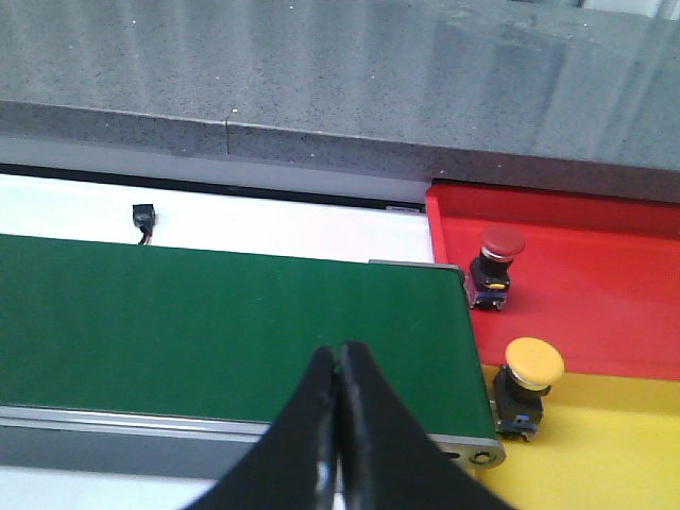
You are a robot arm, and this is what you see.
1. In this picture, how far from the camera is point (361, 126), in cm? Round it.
55 cm
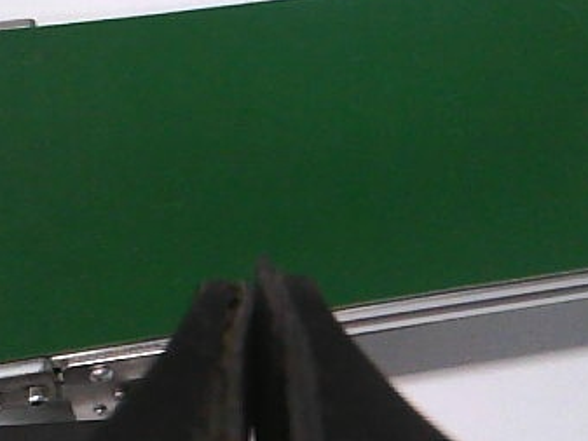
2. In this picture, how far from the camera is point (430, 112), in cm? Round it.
35 cm
